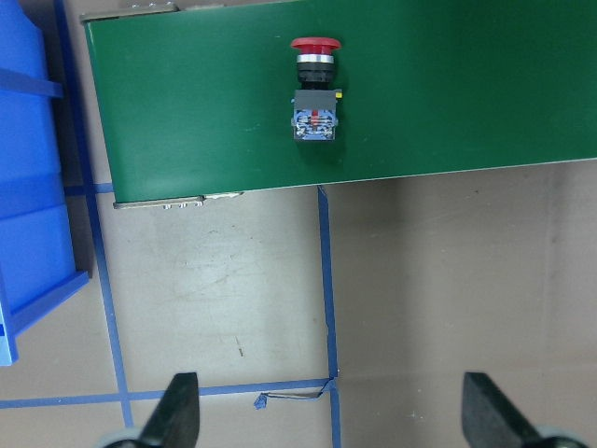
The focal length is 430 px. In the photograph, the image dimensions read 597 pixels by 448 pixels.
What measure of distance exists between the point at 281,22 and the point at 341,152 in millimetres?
117

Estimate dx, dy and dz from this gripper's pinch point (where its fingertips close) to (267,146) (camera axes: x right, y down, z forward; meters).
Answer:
(-0.041, -0.126, 0.212)

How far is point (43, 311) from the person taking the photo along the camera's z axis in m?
0.379

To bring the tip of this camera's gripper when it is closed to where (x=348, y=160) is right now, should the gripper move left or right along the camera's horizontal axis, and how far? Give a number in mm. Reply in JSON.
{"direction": "right", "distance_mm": 29}

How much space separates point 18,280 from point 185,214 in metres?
0.159

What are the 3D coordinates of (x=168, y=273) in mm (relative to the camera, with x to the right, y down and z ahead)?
(-143, 52, 466)

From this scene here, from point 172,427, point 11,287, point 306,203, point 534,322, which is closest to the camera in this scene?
point 172,427

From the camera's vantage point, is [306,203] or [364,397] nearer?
[306,203]

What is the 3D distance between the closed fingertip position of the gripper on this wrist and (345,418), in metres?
0.384

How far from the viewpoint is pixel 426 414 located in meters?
0.504

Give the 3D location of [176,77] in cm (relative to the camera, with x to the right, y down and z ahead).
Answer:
(-10.3, -12.4, 36.0)

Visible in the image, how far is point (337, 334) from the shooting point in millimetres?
483

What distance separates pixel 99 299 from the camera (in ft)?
1.545

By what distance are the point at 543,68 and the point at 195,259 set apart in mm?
373

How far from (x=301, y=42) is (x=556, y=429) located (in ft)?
1.699

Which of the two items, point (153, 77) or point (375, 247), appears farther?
point (375, 247)

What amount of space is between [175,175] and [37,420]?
354mm

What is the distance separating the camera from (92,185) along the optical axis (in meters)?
0.446

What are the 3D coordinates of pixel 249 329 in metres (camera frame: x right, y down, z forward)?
(-0.057, 0.116, 0.480)

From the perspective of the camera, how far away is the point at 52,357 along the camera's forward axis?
19.03 inches

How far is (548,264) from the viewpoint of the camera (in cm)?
47.0

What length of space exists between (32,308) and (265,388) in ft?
0.835

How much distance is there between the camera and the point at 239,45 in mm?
357

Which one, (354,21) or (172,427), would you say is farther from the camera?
(354,21)

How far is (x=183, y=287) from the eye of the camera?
47.0 centimetres

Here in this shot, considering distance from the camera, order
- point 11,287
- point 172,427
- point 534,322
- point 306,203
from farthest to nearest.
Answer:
point 534,322 → point 306,203 → point 11,287 → point 172,427

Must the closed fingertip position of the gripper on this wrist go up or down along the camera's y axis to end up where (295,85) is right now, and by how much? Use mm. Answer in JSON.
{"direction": "up", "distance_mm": 175}
